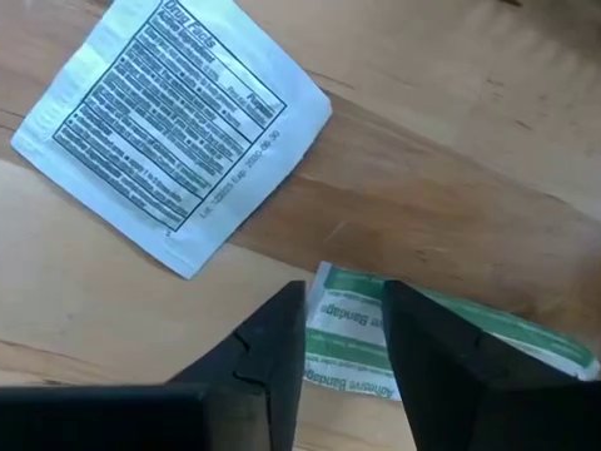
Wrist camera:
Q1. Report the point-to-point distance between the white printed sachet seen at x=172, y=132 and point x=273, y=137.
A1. approx. 2.5cm

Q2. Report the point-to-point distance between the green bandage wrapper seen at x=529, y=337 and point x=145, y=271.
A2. approx. 11.5cm

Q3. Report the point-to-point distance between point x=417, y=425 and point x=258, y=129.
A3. approx. 7.7cm

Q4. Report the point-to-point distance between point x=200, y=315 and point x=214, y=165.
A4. approx. 4.3cm

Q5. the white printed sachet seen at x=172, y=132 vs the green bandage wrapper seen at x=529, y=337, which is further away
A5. the green bandage wrapper

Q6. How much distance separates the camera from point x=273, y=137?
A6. approx. 10.4cm

